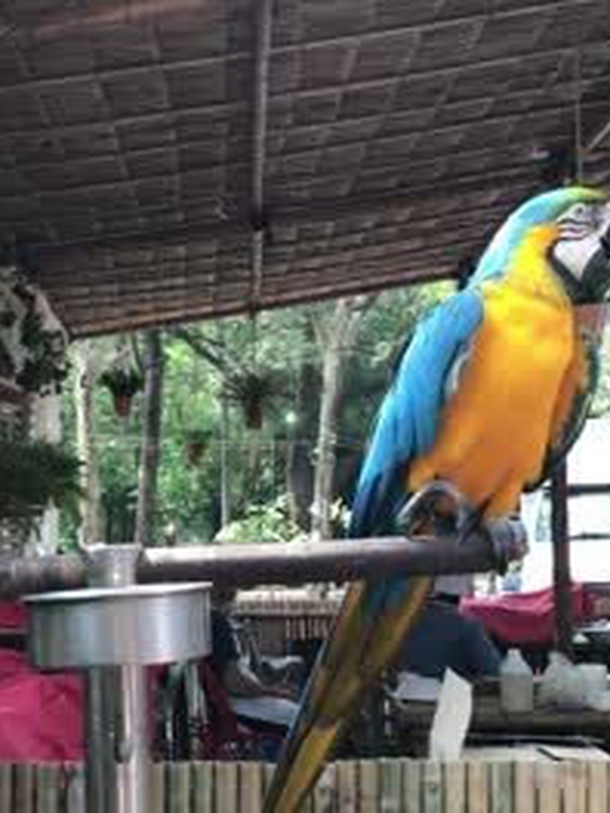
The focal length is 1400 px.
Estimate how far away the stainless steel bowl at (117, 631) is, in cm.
139.5
